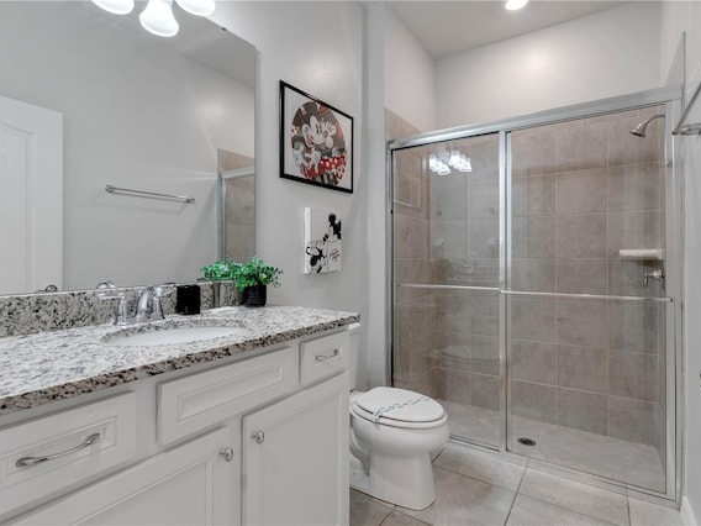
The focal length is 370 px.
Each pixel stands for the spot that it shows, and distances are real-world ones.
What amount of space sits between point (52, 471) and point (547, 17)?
3378 mm

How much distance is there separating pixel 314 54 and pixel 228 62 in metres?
0.61

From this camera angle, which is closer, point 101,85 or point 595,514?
point 101,85

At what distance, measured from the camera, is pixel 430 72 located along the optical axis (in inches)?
120

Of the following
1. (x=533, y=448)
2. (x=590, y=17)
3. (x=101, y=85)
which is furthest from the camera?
(x=590, y=17)

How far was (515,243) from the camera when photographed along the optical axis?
229 cm

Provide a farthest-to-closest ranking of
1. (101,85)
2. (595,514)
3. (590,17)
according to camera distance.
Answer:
(590,17) > (595,514) > (101,85)

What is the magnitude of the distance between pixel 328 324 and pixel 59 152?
97 cm

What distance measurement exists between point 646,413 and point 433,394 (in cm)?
125

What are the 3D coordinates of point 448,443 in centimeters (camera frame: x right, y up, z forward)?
(60, -111, 230)

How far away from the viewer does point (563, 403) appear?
2.48 metres

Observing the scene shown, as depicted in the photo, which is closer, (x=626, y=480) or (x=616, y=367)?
(x=626, y=480)

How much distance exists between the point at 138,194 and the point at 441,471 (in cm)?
196

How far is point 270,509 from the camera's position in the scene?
3.51ft

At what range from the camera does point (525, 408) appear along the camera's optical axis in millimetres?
2432

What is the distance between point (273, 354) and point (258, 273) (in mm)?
592

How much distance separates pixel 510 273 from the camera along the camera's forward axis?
223 centimetres

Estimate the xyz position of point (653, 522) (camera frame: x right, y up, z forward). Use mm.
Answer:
(1304, -1118, 1599)

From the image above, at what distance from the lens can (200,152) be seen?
1537 mm

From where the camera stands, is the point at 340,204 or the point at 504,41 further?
the point at 504,41

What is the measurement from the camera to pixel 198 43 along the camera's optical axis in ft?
4.91

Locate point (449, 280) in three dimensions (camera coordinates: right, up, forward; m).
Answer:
(0.70, -0.13, 2.62)

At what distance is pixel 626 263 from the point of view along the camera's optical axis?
84.9 inches
